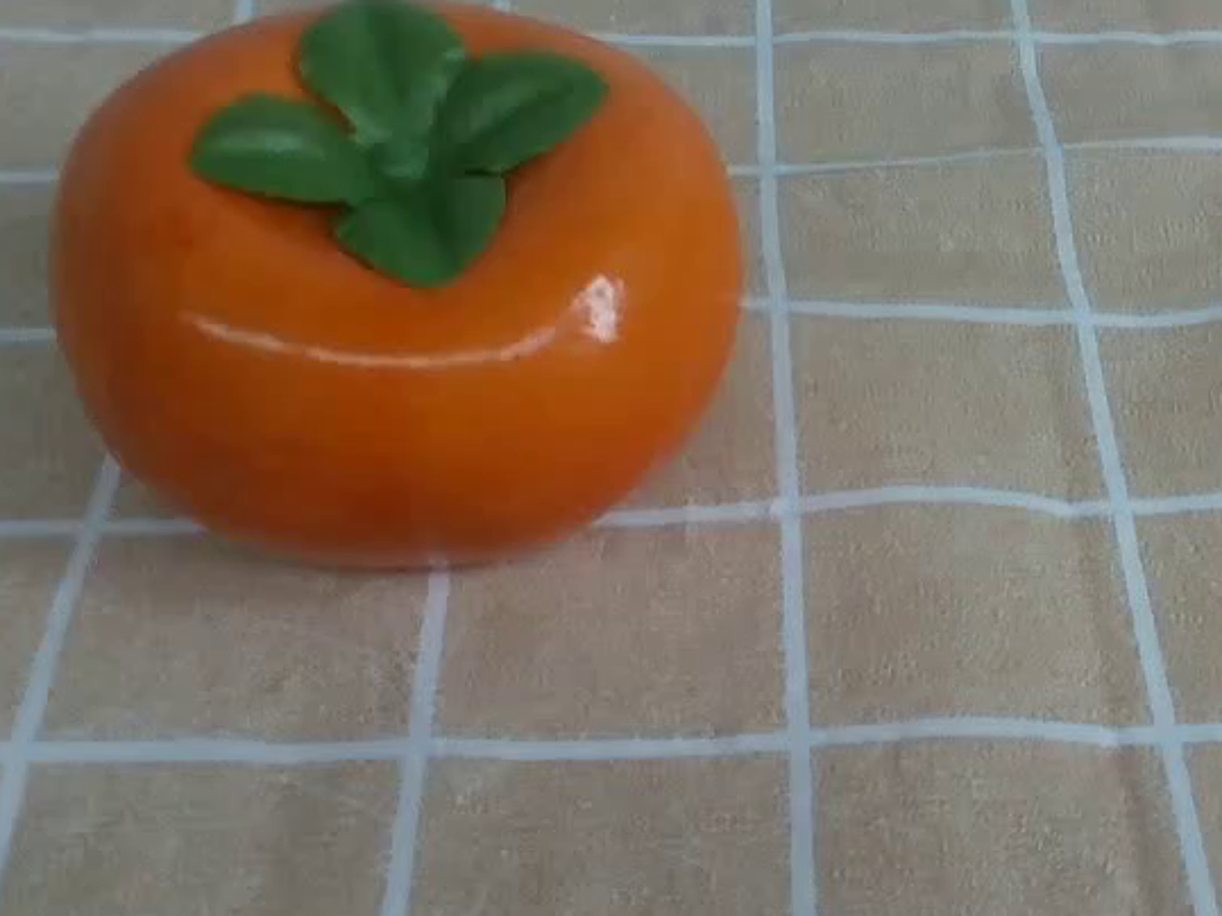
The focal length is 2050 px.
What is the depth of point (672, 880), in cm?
25.2
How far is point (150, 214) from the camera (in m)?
0.253
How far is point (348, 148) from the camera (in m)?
0.261
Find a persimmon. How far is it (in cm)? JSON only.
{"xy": [395, 275], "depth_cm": 24.9}
